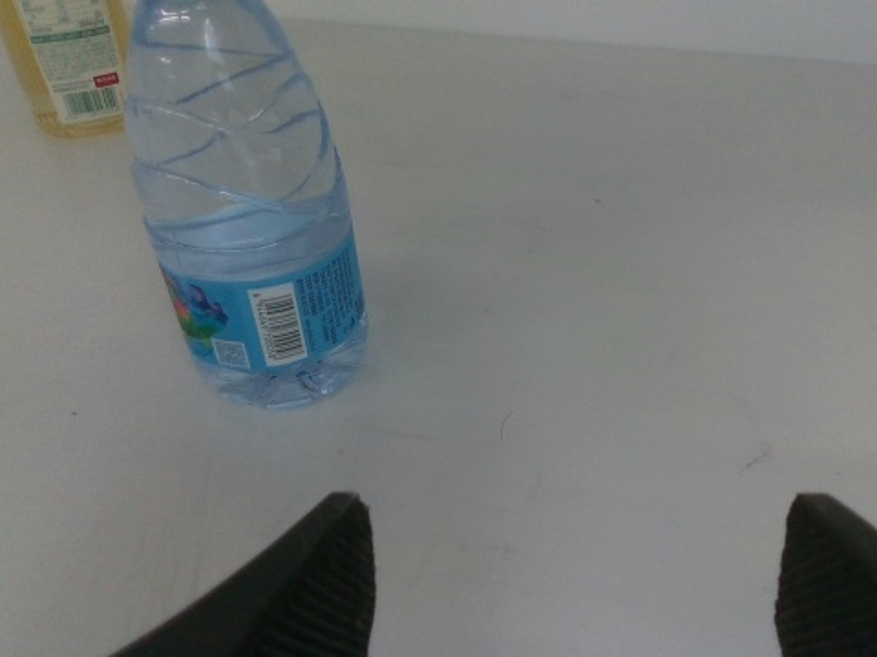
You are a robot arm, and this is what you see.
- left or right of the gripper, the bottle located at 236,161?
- Left
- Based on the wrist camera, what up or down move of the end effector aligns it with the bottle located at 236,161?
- Up: 3.6 cm
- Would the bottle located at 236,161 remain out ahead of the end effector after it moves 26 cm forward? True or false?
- False
